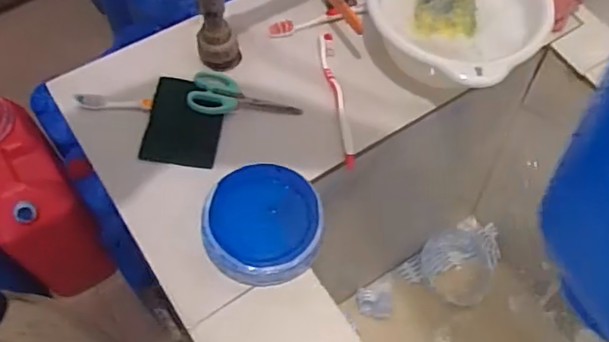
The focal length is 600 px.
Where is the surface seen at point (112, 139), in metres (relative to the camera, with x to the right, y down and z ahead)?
(-0.207, -0.034, 0.650)

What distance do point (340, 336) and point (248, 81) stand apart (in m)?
0.307

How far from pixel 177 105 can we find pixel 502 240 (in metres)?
0.630

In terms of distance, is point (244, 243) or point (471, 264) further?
point (471, 264)

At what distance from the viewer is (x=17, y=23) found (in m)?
1.937

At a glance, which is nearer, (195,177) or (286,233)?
(286,233)

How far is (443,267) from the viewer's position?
102.1 centimetres

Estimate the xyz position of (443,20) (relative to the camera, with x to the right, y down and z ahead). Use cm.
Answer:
(15.9, -17.2, 68.2)

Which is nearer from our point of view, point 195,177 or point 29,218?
point 195,177

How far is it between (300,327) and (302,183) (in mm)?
141

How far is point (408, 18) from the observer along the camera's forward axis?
0.683 metres

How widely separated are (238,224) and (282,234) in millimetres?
44

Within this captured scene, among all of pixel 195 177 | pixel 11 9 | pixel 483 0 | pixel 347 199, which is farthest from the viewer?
pixel 11 9

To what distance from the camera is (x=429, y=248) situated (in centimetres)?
104.3

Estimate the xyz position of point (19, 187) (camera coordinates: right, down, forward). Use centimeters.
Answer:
(-53.4, 3.2, 113.4)

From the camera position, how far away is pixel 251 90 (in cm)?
67.8

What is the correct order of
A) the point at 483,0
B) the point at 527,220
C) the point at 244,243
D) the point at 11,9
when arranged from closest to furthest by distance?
1. the point at 244,243
2. the point at 483,0
3. the point at 527,220
4. the point at 11,9

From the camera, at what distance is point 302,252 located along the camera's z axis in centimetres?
56.7

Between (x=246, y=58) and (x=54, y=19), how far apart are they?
1.464 metres

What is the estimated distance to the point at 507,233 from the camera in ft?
3.325

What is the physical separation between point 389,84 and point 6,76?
1659 mm

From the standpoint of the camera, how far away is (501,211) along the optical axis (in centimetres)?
101.5

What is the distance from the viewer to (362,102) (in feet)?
2.257
